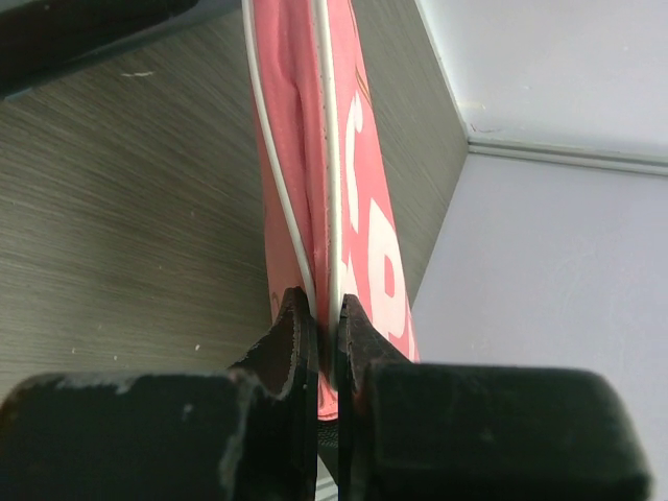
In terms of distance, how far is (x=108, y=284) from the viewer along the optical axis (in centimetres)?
30.2

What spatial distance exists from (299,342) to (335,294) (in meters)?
0.028

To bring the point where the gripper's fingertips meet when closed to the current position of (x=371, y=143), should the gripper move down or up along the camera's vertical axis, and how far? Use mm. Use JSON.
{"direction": "up", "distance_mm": 70}

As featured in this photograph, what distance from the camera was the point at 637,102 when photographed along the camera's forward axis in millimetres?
622

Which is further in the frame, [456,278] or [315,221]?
[456,278]

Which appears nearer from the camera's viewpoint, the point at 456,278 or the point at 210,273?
the point at 210,273

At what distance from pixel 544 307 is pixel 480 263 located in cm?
14.4

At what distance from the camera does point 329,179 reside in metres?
0.121

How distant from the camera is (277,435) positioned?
0.052 metres

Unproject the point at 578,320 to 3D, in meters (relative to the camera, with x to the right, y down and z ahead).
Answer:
(0.435, 0.122, 0.725)

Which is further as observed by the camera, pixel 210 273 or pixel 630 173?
pixel 630 173

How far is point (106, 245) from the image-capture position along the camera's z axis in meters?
0.294

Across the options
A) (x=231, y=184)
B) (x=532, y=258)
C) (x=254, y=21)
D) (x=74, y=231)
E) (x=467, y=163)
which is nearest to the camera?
(x=254, y=21)

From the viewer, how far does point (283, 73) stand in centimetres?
12.1

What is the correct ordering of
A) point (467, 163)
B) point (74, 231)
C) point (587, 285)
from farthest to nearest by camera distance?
point (467, 163), point (587, 285), point (74, 231)

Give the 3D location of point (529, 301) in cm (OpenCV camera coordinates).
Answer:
(36.8, 9.1, 77.1)

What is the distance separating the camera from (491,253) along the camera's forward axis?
0.829m

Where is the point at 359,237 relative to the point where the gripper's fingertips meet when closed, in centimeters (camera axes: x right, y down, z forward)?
(1.4, -2.5, 3.2)

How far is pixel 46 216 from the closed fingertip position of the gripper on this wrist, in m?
0.214

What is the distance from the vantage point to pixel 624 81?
1.948 ft

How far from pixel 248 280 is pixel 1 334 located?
8.23 inches

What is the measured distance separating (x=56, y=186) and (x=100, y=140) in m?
0.041

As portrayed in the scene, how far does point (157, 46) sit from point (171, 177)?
94mm

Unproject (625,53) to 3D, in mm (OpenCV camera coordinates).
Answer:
(392, -269, 547)

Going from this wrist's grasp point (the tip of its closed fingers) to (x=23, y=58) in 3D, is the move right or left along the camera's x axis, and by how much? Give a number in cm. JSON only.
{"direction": "left", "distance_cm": 14.1}

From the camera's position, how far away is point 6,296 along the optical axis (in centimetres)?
25.1

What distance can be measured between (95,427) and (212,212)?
1.145 feet
